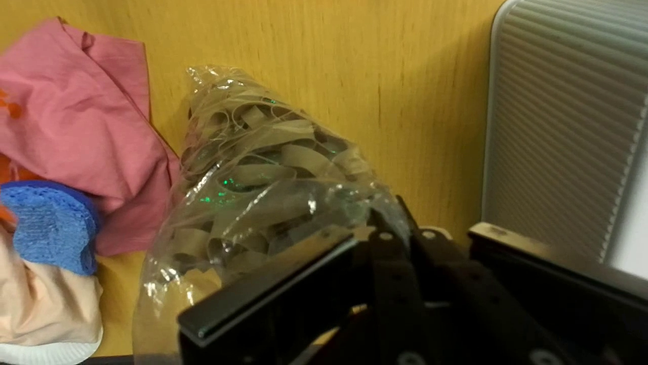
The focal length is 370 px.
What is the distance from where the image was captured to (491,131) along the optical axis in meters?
0.33

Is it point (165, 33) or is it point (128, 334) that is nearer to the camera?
point (165, 33)

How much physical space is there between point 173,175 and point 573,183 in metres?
0.32

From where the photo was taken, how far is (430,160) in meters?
0.35

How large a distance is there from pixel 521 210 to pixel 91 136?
0.35 meters

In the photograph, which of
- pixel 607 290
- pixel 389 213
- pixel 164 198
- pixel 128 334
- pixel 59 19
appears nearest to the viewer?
pixel 607 290

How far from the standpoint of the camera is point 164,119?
33.8 centimetres

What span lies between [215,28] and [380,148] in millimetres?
175

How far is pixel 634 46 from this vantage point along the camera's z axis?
0.561 feet

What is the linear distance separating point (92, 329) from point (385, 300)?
0.42 meters

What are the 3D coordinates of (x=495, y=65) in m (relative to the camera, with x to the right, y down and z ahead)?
(0.139, -0.095, 0.300)

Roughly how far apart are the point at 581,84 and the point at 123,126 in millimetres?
333

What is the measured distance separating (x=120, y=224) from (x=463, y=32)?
0.35m

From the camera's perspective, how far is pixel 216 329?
0.08 meters

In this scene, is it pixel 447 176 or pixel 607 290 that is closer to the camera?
pixel 607 290

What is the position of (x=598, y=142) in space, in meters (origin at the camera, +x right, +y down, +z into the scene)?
(0.146, -0.022, 0.198)

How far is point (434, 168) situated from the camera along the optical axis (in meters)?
0.36

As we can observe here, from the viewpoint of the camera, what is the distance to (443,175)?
0.36 metres

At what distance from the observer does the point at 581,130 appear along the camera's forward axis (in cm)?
20.9

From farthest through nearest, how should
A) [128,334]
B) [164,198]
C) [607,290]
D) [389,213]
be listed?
[128,334] → [164,198] → [389,213] → [607,290]

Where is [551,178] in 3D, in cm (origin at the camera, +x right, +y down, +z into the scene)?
(15.1, -0.3, 24.8)

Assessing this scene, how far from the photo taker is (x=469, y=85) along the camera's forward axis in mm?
316
